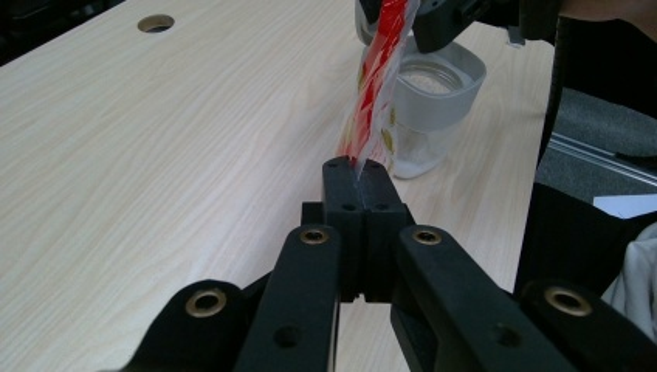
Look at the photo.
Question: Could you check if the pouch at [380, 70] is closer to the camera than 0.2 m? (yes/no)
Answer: yes

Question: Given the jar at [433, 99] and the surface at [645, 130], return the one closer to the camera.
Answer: jar at [433, 99]

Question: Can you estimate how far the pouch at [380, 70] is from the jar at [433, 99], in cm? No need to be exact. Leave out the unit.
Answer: 14

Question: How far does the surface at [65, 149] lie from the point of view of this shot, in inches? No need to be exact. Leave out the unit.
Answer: 13

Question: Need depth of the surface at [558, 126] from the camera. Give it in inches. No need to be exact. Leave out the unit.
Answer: 50

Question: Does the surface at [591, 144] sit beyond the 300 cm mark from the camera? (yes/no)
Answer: no

